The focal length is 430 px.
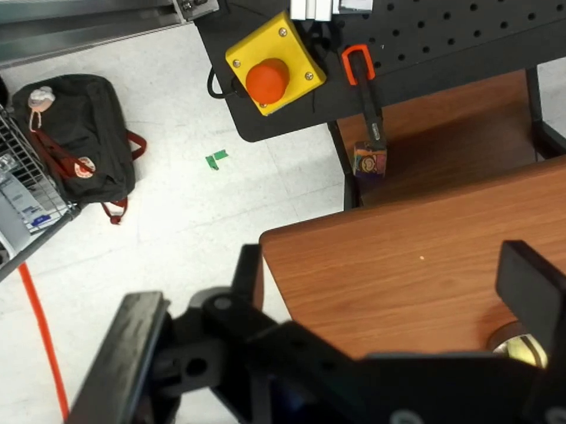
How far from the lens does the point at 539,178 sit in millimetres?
462

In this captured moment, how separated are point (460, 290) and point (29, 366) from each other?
1.916 m

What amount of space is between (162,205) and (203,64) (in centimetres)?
46.8

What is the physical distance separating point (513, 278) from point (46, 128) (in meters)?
1.334

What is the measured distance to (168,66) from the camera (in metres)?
1.206

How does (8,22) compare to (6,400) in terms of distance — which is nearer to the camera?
(8,22)

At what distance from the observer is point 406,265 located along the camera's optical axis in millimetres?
543

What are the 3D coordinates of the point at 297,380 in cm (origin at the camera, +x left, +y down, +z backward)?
(-0.3, 3.2, -8.2)

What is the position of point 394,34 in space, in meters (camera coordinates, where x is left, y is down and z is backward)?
(-0.117, -0.187, -0.449)

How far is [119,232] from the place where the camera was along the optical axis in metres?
1.477

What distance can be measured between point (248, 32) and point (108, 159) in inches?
36.24

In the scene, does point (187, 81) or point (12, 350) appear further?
point (12, 350)

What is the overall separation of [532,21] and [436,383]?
0.460 m

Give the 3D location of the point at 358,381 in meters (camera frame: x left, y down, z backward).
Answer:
(-0.013, 0.030, -0.077)

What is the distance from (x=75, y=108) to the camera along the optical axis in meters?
1.209

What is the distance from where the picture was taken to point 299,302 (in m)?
0.596

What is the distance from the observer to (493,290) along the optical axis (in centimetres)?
54.1

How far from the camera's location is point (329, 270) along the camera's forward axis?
0.564 metres

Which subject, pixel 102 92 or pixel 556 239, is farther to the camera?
pixel 102 92

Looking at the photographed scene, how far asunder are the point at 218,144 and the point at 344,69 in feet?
2.820

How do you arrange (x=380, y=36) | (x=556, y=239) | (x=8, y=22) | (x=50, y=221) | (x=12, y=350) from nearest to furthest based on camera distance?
(x=8, y=22), (x=380, y=36), (x=556, y=239), (x=50, y=221), (x=12, y=350)

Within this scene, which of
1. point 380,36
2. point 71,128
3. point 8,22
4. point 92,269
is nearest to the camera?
point 8,22

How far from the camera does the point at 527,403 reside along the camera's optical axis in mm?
70
